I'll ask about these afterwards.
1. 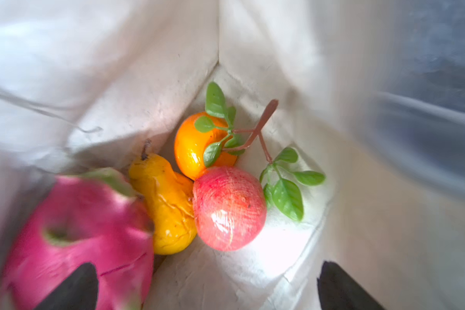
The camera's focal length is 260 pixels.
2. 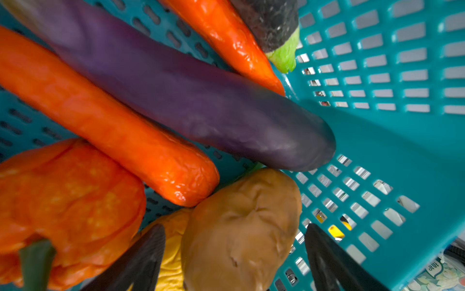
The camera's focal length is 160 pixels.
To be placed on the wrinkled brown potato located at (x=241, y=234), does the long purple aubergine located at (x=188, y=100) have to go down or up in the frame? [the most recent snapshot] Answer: Down.
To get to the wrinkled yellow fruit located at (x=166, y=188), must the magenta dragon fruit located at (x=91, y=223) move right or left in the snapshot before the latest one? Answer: Right.
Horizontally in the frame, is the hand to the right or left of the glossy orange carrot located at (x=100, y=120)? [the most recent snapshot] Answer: Right.
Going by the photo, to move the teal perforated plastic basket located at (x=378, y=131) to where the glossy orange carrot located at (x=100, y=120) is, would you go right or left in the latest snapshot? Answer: Left.
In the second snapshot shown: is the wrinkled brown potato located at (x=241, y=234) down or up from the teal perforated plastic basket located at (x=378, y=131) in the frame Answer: Down.
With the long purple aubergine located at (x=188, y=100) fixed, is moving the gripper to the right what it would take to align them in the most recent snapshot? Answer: No.
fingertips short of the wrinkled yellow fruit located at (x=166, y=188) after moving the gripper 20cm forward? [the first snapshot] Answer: No.
